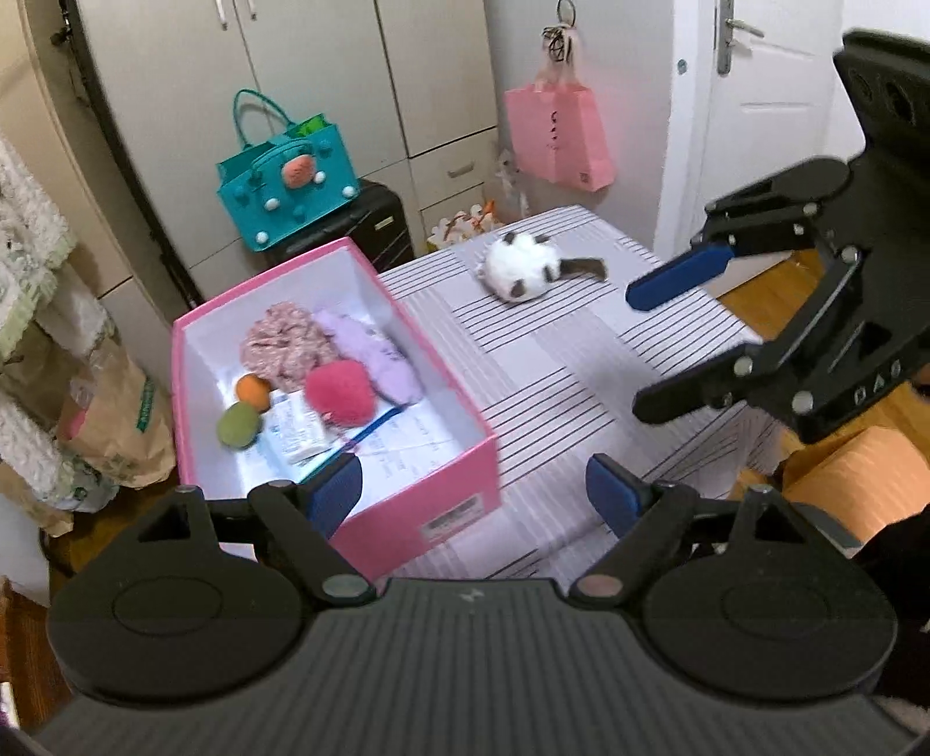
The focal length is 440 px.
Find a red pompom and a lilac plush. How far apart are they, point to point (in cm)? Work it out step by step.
Red pompom: at (337, 389), depth: about 34.7 cm
Lilac plush: at (392, 376), depth: about 36.8 cm
Gap in the image plane: about 4.5 cm
Depth gap = 36.8 - 34.7 = 2.1 cm
Straight-line distance = sqrt(gap in the image plane^2 + depth gap^2) = sqrt(4.5^2 + 2.1^2) = 5.0 cm
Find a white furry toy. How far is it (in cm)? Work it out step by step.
Pixel: (521, 266)
Edge pixels: (532, 235), (546, 290)
Size in the image = sqrt((546 - 532)^2 + (290 - 235)^2) = 57 px
True size: about 6.0 cm
Depth = focal length * true size / size in the image = 440 * 6.0 / 57 = 46.3 cm
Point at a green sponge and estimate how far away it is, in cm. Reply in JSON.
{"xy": [237, 429], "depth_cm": 35.7}
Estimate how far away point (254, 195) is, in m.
0.77
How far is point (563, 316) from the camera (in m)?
0.46
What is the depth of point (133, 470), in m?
0.83
